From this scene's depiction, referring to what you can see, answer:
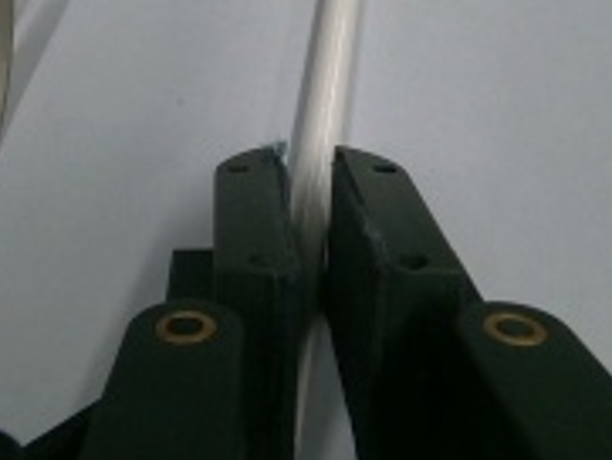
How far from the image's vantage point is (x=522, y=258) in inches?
4.64

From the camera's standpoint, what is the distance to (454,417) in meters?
0.073

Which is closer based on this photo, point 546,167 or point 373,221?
point 373,221

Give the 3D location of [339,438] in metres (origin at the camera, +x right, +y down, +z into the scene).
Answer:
(0.004, 0.028, 0.102)

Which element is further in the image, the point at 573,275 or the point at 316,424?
the point at 573,275

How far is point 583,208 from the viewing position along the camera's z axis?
0.121 meters

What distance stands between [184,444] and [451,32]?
9.4 centimetres

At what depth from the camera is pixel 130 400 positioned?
6.0 cm

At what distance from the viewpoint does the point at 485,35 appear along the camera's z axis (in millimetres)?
128

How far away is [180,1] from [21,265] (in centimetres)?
5.3

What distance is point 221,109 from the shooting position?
0.120m

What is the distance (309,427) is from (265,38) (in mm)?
65

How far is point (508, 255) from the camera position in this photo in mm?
118

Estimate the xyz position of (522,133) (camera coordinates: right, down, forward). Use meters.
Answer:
(0.035, -0.016, 0.124)

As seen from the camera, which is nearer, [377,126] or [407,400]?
[407,400]

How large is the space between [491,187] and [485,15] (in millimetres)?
32

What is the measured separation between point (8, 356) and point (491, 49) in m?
0.093

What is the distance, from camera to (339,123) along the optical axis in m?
0.121

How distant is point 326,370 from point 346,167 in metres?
0.026

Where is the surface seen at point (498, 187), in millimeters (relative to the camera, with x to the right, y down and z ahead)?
(31, -7, 121)

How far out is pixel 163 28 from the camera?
12.3 centimetres
